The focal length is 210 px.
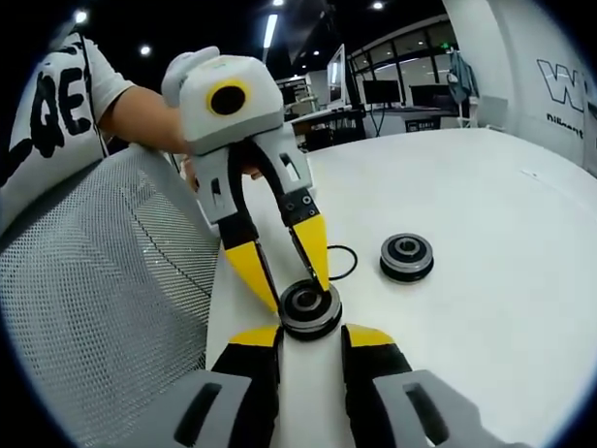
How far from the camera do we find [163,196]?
222mm

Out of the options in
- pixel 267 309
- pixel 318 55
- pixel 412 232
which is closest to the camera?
pixel 267 309

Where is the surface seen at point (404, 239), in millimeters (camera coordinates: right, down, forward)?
(84, 11, 147)

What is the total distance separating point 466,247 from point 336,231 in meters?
0.136

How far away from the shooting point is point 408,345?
0.308 ft

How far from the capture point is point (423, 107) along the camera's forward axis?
68.96 inches

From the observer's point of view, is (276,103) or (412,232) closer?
(276,103)

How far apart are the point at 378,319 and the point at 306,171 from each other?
0.373 ft

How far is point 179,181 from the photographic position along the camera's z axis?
0.272 meters

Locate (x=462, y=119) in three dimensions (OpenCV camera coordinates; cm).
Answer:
(174.4, -114.5, 145.6)

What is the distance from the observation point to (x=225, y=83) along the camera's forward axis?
3.84 inches

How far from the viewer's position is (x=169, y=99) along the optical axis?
11.1cm

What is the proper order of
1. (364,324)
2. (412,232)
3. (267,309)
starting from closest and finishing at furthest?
(364,324), (267,309), (412,232)

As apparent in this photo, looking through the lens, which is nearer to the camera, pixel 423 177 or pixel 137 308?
pixel 137 308

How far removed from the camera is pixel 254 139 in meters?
0.148

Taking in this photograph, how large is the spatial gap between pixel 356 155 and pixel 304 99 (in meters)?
3.529

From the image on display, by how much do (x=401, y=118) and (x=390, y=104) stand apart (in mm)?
714

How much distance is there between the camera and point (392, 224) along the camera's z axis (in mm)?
201

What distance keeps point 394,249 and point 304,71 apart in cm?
576.2

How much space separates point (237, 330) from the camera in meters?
0.137

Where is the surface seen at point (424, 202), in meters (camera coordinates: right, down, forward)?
(0.157, -0.028, 0.220)

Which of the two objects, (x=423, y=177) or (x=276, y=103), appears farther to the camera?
(x=423, y=177)

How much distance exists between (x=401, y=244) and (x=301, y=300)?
0.087 meters
